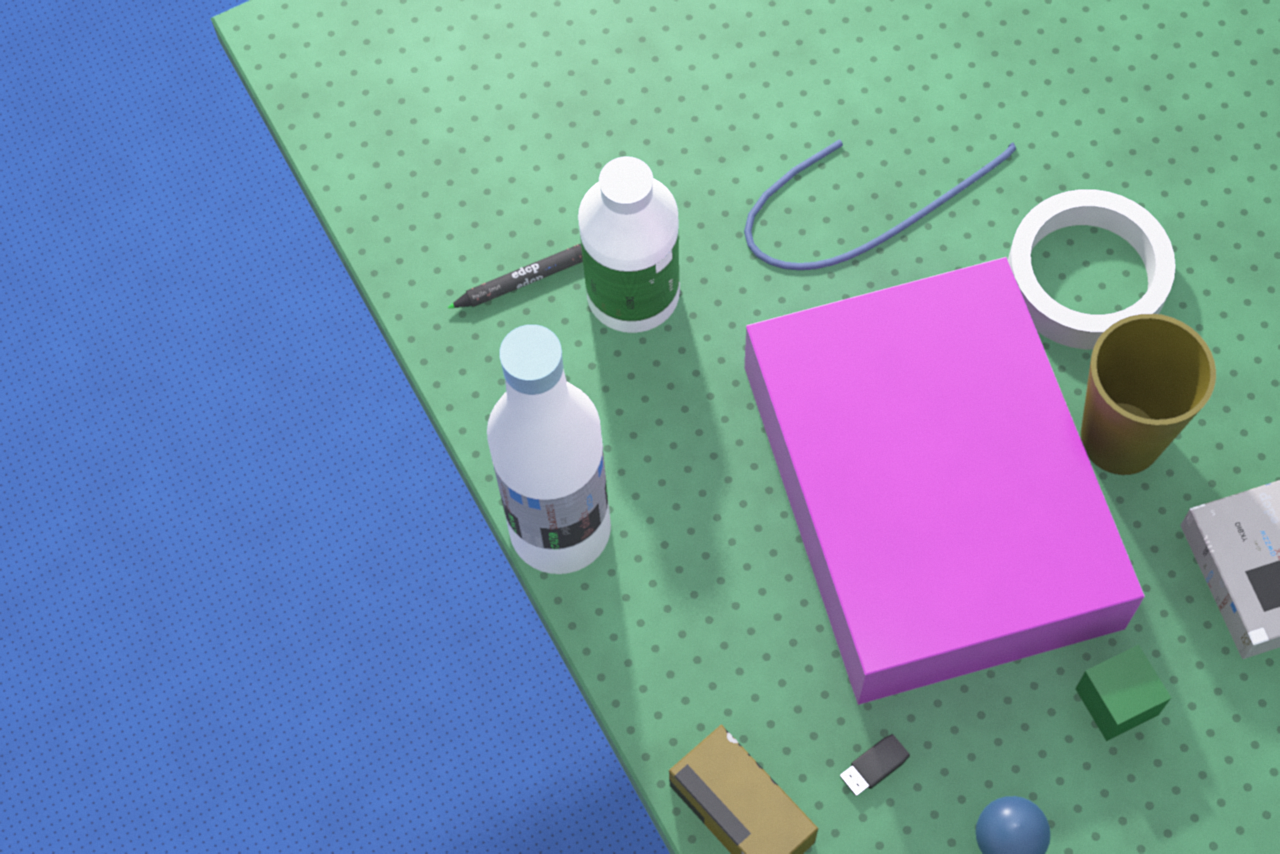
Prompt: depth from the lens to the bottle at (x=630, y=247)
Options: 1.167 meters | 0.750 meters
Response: 1.167 meters

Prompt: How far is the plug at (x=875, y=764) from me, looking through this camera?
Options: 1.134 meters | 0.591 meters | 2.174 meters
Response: 1.134 meters

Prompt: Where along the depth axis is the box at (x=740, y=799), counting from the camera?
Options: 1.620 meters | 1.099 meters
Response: 1.099 meters

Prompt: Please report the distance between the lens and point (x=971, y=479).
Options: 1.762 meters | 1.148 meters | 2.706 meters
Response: 1.148 meters

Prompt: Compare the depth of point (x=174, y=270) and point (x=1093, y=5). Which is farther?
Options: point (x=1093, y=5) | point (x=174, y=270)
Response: point (x=174, y=270)

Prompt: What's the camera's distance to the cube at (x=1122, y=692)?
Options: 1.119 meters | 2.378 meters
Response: 1.119 meters

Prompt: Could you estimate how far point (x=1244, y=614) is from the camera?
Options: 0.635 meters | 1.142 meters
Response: 1.142 meters

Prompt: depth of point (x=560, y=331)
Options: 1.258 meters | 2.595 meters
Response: 1.258 meters

